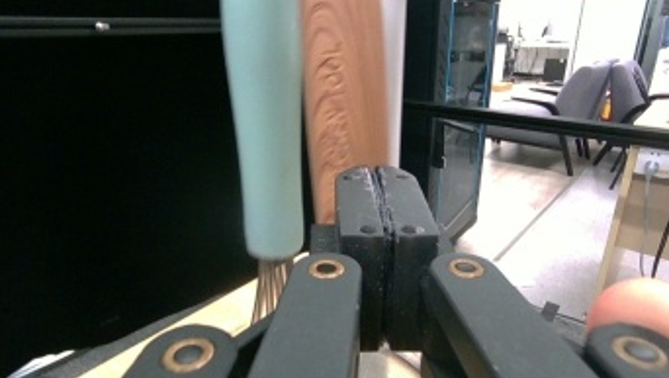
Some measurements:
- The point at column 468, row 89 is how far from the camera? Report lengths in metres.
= 1.79
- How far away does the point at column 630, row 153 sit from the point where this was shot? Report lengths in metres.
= 1.25
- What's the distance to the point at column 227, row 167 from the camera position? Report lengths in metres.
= 1.39
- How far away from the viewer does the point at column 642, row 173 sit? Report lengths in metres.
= 1.24
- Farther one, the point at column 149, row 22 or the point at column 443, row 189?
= point at column 443, row 189
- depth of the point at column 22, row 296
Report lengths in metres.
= 1.06
